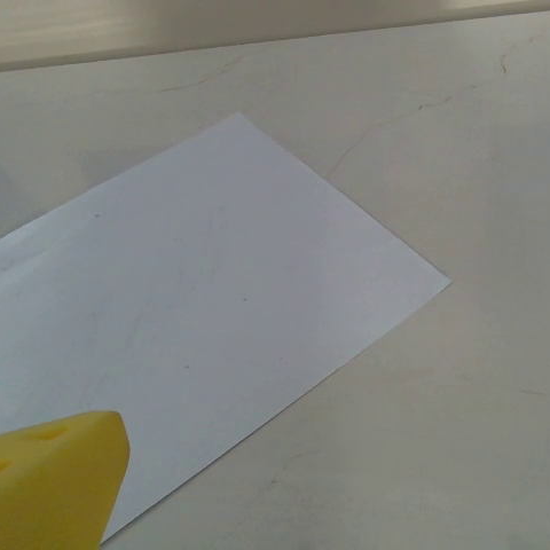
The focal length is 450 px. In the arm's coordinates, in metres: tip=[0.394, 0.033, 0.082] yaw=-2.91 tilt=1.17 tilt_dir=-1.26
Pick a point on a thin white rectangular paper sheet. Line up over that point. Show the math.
Thin white rectangular paper sheet: pixel (190, 295)
Going straight down, the gripper lands at: (382, 511)
Gap right in the picture: about -0.090 m
Gap up in the picture: about 0.098 m
Picture right, in the arm's axes = (cos(yaw), sin(yaw)) = (cos(-2.91), sin(-2.91)) = (-0.973, -0.230)
Picture up, in the arm's axes = (-sin(yaw), cos(yaw)) = (0.230, -0.973)
Move = gap right * picture right + gap up * picture up = -0.090 * (-0.973, -0.230) + 0.098 * (0.230, -0.973) = (0.110, -0.075) m
Goal = tip + move = (0.394, 0.033) + (0.110, -0.075) = (0.504, -0.042) m
Length of the move = sqrt(0.110^2 + (-0.075)^2) = 0.133 m
Lined up already (within 0.02 m)? 0.133 >= 0.02, so no
